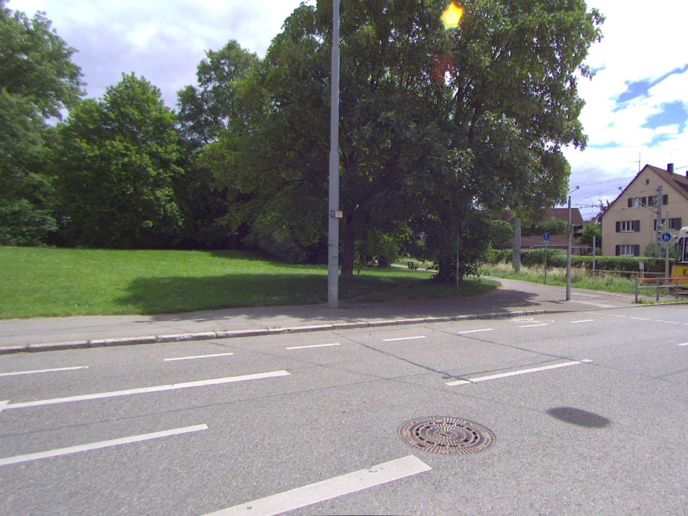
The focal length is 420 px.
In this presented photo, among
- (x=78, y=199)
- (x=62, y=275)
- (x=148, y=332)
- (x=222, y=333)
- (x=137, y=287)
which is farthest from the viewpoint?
(x=78, y=199)

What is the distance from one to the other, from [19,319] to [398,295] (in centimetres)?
1031

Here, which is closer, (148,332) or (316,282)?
(148,332)

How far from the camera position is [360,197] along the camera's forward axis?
14863mm

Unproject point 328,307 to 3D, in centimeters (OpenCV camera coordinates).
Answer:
(-42, 130, 1167)

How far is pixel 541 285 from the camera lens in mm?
21023

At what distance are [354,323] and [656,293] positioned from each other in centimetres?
1646

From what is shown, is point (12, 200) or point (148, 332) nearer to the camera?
point (148, 332)

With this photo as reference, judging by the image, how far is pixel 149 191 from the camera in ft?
112

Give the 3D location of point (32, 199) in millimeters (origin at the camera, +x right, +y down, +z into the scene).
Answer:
(-34087, -6126, 48117)

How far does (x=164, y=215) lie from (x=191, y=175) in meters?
5.96

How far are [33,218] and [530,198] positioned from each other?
41.1m

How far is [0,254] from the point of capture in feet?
75.4

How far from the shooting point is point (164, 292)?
13.6 metres

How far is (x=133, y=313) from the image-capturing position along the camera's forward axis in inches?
408

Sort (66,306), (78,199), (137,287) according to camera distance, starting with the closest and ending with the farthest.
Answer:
(66,306), (137,287), (78,199)

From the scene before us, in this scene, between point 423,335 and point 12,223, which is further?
point 12,223

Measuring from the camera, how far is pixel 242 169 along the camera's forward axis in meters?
14.6

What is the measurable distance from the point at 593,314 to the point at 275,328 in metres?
9.06

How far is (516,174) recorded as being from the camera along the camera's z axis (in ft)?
45.8

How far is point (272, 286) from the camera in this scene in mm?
15056

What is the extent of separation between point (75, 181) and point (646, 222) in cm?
5904

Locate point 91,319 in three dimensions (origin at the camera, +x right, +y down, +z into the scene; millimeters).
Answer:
(-5406, 1264, 9356)
